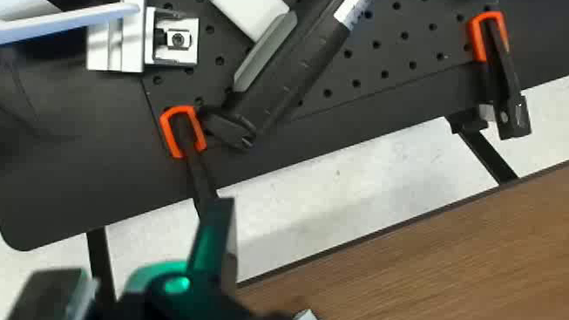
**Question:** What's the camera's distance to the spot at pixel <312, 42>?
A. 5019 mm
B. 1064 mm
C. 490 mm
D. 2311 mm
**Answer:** C.

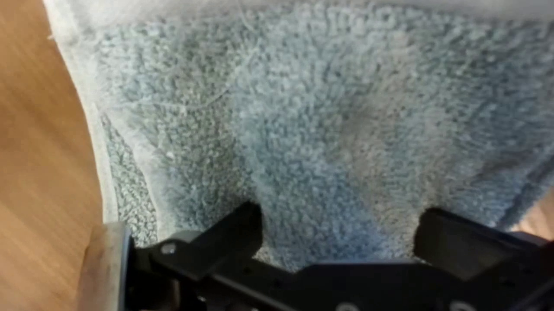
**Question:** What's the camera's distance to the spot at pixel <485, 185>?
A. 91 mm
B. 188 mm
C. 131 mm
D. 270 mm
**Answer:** C.

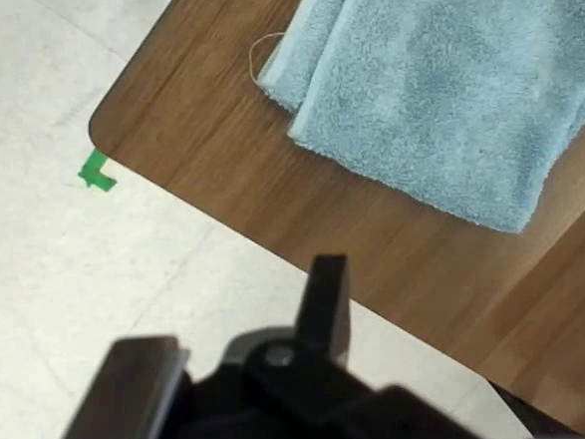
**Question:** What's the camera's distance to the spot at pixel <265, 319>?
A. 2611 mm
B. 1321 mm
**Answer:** B.

